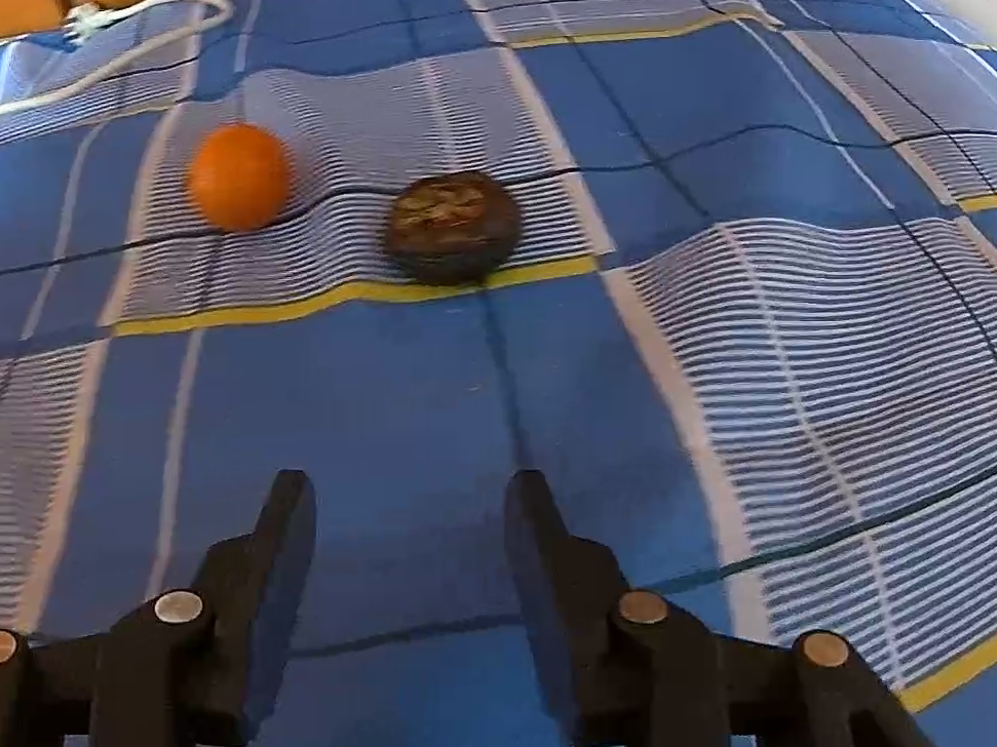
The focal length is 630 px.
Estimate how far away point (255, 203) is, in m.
0.215
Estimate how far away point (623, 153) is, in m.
0.230
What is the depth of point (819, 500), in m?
0.125
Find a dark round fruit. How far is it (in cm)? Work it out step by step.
Position in the image: (451, 226)
Edge pixels: (381, 238), (522, 221)
Size in the image = sqrt((522 - 381)^2 + (238 - 221)^2) = 142 px
True size: about 4.3 cm
Distance = focal length * true size / size in the image = 630 * 4.3 / 142 = 19.1 cm
